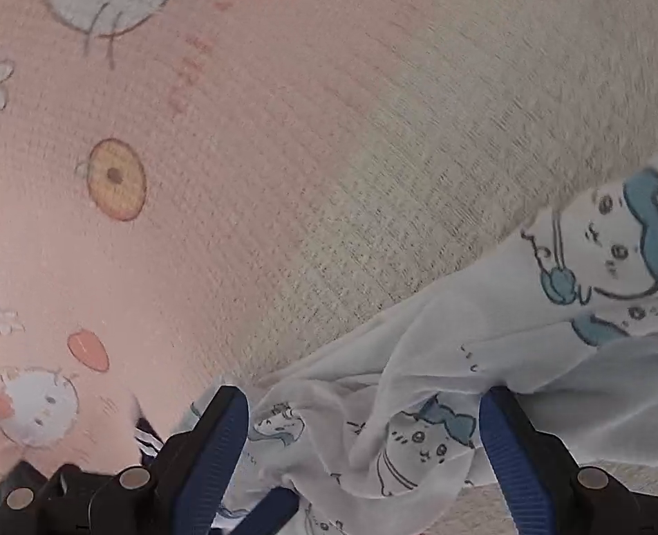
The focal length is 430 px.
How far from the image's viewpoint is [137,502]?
0.223 feet

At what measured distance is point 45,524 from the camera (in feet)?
0.202

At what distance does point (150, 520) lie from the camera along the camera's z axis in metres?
0.067

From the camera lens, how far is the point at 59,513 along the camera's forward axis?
65 millimetres

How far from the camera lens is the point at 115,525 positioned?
0.060 meters
